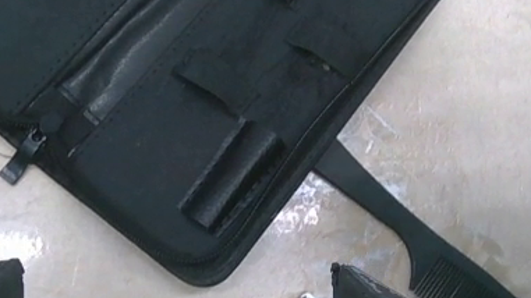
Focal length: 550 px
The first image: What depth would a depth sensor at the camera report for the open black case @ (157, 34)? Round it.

26cm

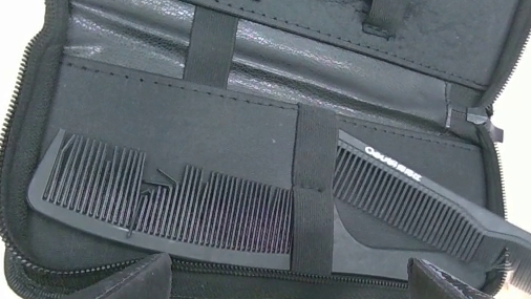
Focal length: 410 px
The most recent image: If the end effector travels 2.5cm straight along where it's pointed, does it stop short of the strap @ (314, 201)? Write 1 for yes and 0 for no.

1

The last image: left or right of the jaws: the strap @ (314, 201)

right

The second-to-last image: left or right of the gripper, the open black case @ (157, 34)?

left

